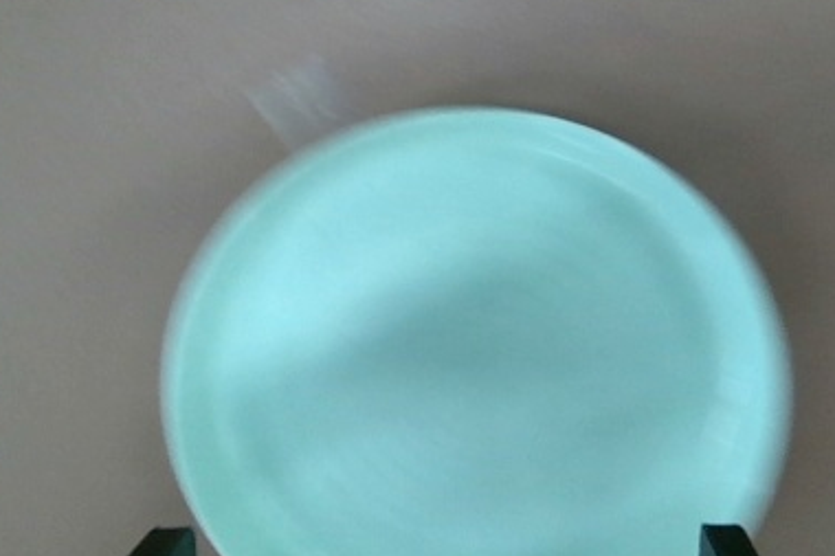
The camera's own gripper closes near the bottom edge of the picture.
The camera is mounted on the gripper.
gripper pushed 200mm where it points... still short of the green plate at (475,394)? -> No
